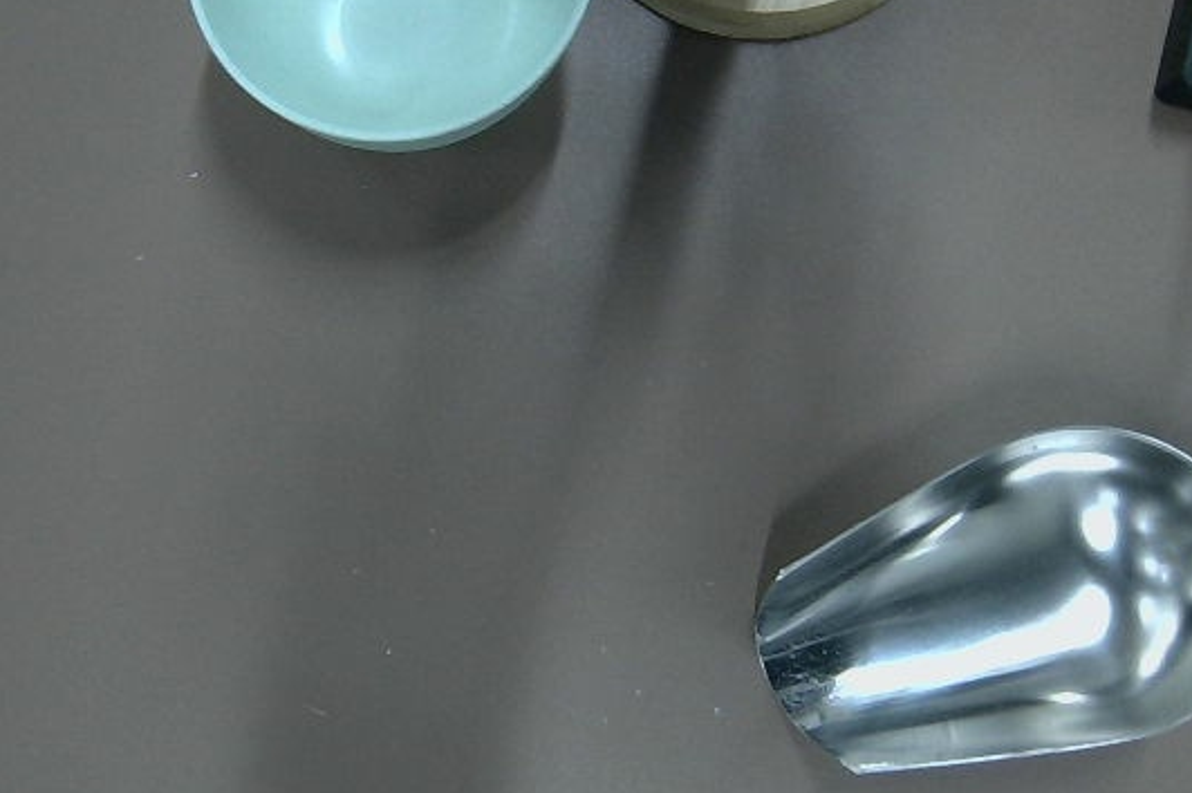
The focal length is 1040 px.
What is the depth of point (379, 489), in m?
0.370
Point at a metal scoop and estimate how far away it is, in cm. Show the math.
Position in the image: (1020, 610)
Endpoints: (973, 460), (1010, 756)
Apparent span = sqrt((1010 - 973)**2 + (756 - 460)**2) = 298 px
True span ~ 9.7 cm
Distance = focal length * true span / apparent span = 1040 * 9.7 / 298 = 33.9 cm
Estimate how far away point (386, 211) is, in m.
0.382
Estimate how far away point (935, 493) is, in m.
0.340
